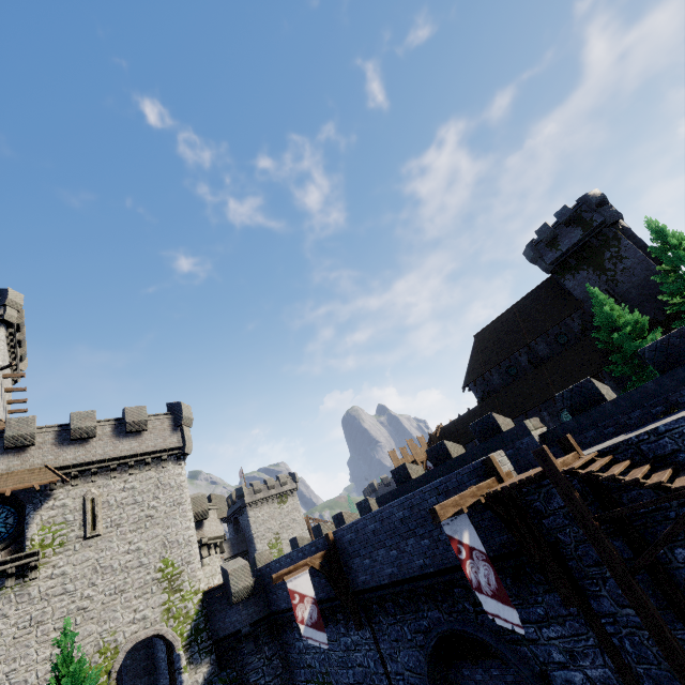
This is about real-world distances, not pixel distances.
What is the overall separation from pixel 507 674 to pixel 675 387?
11000 mm

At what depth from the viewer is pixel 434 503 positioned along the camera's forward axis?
486 inches

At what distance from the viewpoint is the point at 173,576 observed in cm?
2091

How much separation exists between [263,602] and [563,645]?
1805cm

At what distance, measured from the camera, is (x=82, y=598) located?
1834 centimetres

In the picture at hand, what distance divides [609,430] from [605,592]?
16.4ft

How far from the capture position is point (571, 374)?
102 feet

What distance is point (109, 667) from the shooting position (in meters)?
17.4

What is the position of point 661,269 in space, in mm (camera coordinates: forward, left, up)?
(25328, -23626, 5422)

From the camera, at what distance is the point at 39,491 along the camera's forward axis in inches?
746

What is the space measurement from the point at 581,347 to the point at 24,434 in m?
42.7

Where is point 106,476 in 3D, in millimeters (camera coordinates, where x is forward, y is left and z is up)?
(22062, 15202, -8653)

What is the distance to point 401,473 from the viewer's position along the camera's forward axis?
1894 cm

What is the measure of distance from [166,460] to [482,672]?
2154 centimetres

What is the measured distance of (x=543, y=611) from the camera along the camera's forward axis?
32.8 feet

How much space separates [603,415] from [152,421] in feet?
87.8

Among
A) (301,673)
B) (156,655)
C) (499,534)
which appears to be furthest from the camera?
(156,655)

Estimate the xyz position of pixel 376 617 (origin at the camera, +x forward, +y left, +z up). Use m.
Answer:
(15.12, -1.49, -12.12)

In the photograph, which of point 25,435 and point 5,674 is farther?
point 25,435

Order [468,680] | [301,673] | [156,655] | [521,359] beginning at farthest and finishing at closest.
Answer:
[521,359]
[156,655]
[301,673]
[468,680]

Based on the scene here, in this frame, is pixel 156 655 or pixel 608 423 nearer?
pixel 608 423

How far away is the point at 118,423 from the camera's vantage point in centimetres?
2380

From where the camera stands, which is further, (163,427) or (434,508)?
(163,427)
